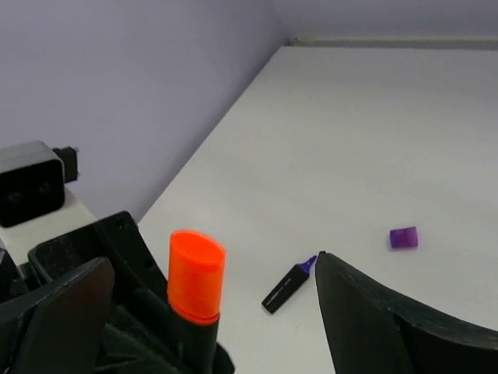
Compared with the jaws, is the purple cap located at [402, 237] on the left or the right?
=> right
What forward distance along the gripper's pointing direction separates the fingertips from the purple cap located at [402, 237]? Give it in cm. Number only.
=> 19.8
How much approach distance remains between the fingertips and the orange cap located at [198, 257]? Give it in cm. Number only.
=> 0.5
